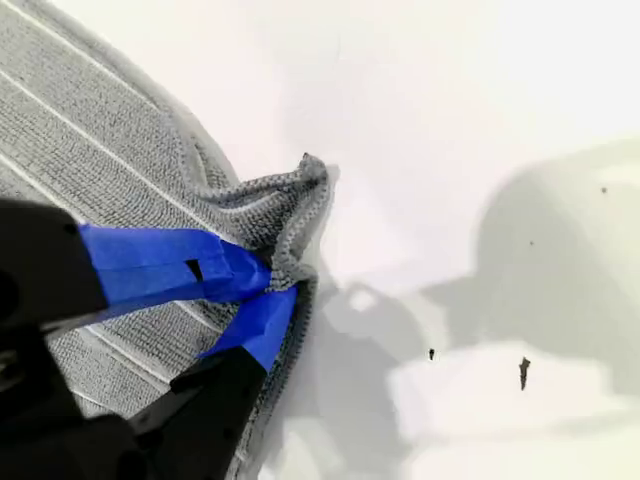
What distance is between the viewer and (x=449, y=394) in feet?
0.411

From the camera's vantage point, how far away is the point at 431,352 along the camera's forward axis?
4.91 inches

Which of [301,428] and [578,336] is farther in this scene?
[301,428]

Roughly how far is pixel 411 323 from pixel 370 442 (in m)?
0.050

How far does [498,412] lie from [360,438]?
0.048m

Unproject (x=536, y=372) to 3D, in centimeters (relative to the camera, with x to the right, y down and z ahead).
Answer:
(5.3, 3.3, 11.4)

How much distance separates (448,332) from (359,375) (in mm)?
31

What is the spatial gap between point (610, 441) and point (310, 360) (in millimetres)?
82

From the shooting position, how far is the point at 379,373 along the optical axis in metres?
0.133

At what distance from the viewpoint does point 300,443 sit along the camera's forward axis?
16.4 centimetres

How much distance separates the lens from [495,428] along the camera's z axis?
124 millimetres

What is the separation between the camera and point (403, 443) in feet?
0.465

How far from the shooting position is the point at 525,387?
0.116 m

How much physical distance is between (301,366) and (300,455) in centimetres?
4.5

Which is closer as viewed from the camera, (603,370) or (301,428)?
(603,370)

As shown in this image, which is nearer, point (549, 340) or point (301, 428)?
point (549, 340)

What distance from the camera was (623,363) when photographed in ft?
0.337

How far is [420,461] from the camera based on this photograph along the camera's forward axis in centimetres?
14.2

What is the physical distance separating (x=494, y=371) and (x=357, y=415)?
0.048m

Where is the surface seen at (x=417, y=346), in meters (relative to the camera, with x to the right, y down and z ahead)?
(0.026, 0.030, 0.126)

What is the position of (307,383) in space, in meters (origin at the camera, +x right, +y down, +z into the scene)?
(-0.005, 0.047, 0.148)
